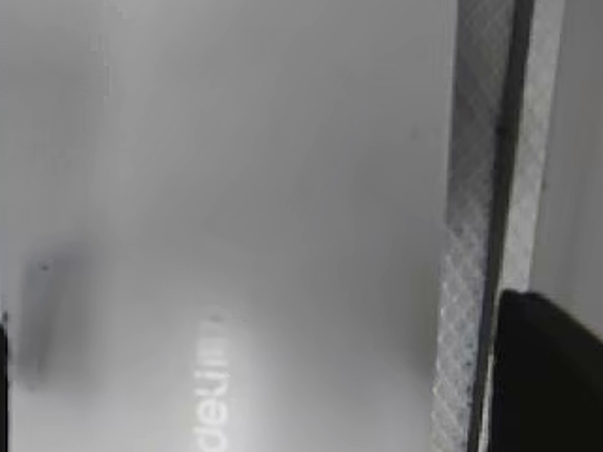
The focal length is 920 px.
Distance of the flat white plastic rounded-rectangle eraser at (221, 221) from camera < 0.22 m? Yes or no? yes
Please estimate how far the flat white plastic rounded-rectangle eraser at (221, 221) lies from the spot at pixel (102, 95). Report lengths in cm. 2.3 cm
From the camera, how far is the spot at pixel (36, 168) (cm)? 12.2 cm
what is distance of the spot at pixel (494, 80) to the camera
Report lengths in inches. 6.1 in
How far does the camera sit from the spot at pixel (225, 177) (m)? 0.121 m
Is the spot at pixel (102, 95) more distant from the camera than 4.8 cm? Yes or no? yes
